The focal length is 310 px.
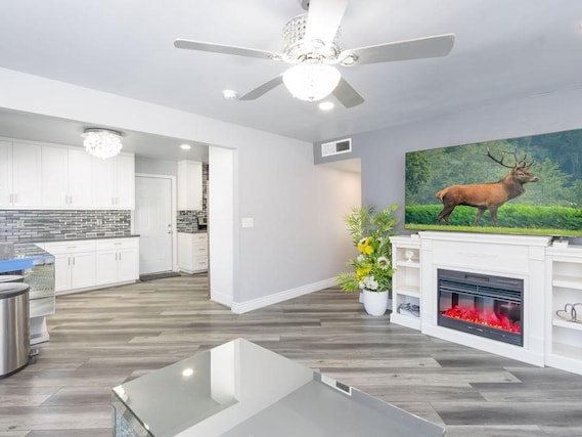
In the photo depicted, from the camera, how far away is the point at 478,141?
10.8ft

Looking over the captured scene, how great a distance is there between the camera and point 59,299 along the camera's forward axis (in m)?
4.66

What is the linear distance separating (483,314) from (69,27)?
402 centimetres

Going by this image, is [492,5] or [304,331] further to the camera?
[304,331]

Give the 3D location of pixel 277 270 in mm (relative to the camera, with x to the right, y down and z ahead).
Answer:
(-190, 748, 4476)

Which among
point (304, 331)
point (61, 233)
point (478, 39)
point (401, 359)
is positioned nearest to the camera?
point (478, 39)

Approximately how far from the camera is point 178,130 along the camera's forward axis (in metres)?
3.33

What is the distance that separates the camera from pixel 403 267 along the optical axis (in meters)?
3.84

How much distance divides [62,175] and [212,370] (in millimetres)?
4683

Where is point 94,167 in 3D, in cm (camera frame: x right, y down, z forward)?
(-330, -86, 529)

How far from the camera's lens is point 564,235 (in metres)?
2.75

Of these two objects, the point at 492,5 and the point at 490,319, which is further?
the point at 490,319

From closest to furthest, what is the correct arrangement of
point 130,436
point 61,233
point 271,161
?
point 130,436 → point 271,161 → point 61,233

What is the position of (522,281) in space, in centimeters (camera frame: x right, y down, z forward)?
(207, 57, 277)

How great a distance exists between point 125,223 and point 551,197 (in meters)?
6.27

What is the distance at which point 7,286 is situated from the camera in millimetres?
2742

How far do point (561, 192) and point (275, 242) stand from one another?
318cm

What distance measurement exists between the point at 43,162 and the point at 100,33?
12.7 feet

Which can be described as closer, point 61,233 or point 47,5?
point 47,5

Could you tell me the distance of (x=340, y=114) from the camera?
3471 millimetres

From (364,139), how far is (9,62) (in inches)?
143

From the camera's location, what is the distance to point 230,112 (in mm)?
3399

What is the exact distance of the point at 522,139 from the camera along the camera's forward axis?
293 centimetres
